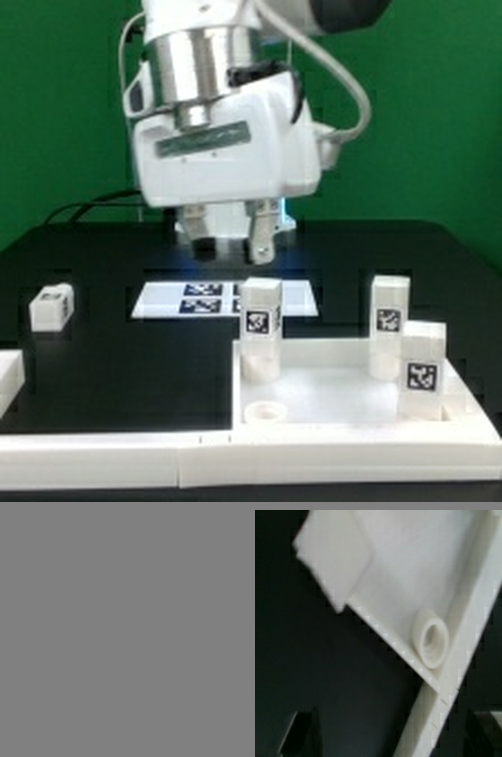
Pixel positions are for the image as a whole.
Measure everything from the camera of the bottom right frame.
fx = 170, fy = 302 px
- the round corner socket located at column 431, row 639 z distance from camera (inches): 8
